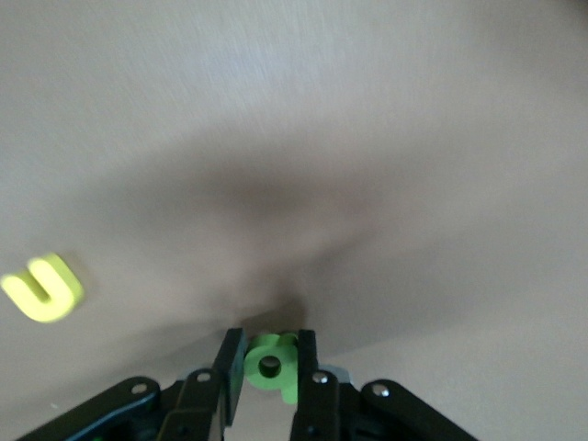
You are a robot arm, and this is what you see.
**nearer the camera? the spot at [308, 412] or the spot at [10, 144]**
The spot at [308, 412]

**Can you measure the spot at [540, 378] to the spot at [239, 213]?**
~16.4 centimeters

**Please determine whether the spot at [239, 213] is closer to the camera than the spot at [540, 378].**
Yes

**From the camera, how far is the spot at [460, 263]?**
~15.3 centimeters

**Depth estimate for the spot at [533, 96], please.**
~13.5 centimeters

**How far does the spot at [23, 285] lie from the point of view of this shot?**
~14.4 centimeters

